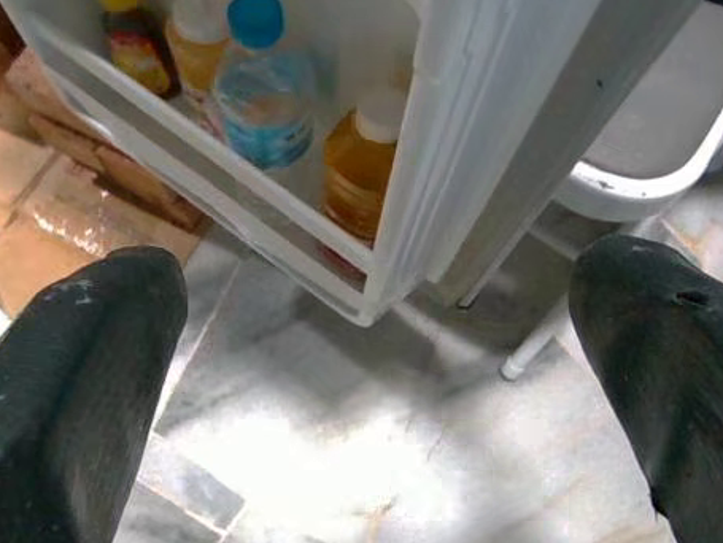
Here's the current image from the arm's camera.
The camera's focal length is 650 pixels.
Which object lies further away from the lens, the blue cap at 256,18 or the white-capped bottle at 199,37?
The white-capped bottle, I'd say.
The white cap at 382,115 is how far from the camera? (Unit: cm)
37.0 centimetres.
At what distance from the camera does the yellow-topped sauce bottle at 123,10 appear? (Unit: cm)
That's 48.8 centimetres.
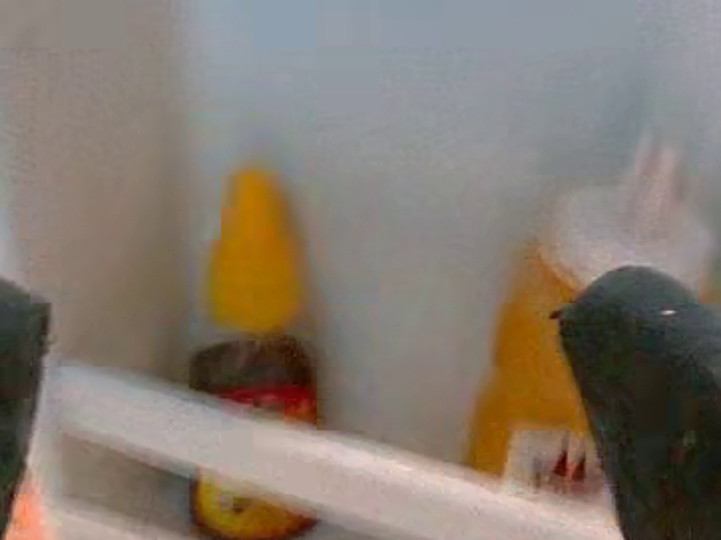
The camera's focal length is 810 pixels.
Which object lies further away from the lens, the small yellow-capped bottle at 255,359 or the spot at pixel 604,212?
The small yellow-capped bottle at 255,359, I'd say.
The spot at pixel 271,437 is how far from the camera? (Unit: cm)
21.3 centimetres.
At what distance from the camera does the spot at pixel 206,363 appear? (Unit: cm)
That's 27.8 centimetres.
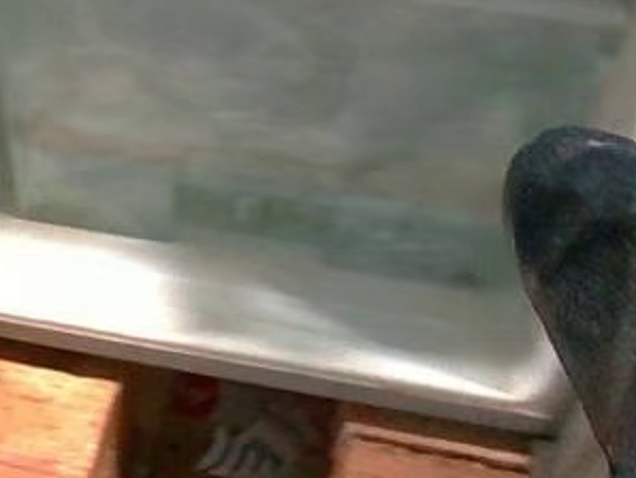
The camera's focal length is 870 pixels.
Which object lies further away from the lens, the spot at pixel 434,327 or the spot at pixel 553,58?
The spot at pixel 434,327, I'd say.
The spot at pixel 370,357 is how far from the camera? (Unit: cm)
57.7 centimetres.
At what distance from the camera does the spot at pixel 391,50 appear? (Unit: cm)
That's 49.4 centimetres.
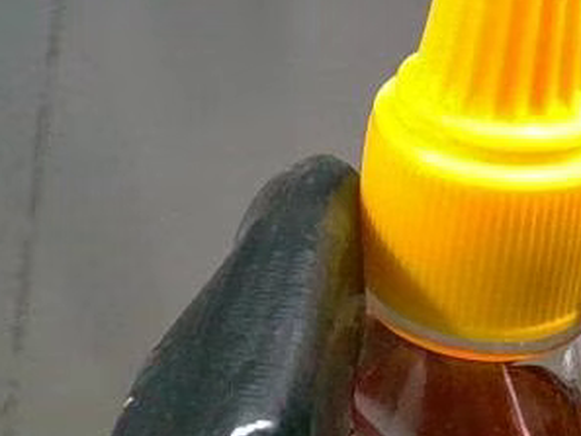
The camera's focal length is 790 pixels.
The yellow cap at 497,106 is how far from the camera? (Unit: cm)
7.0 centimetres.
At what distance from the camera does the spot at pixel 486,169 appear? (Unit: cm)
That's 7.1 centimetres.
